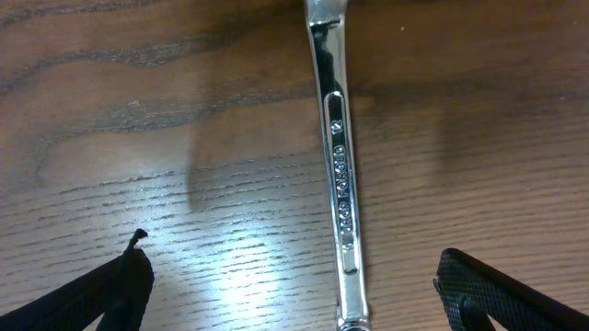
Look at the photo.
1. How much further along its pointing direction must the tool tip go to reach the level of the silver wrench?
0.026 m.
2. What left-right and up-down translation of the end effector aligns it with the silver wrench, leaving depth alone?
0.015 m right; 0.035 m up.
